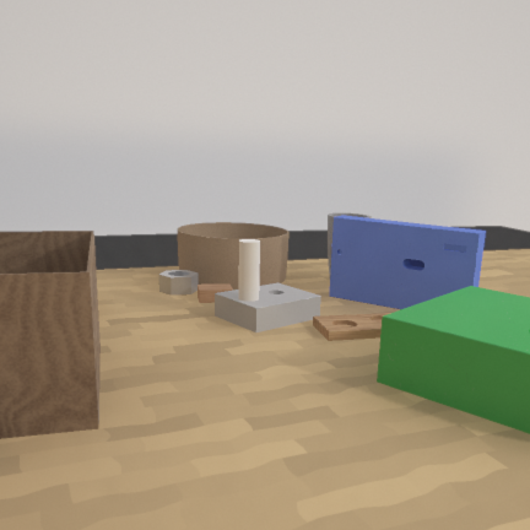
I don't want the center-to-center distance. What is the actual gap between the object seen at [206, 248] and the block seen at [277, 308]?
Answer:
approximately 7 cm
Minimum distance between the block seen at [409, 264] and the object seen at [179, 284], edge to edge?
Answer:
approximately 15 cm
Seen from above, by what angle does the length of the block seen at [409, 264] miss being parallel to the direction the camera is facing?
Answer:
approximately 57°
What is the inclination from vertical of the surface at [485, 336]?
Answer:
approximately 88°
